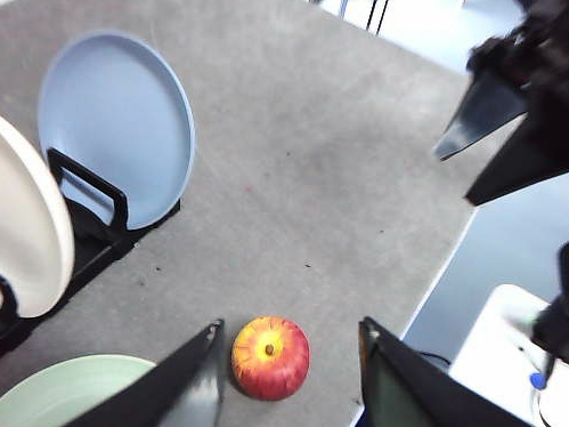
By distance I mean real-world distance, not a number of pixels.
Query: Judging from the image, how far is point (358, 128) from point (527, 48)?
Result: roughly 18.9 inches
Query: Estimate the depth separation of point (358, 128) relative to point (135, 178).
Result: roughly 8.1 inches
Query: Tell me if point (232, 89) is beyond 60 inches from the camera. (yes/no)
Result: no
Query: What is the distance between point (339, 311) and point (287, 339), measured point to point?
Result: roughly 4.5 inches
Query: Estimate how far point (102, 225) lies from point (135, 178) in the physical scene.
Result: roughly 2.4 inches
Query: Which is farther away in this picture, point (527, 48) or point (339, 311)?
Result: point (339, 311)
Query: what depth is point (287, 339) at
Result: roughly 18.0 inches
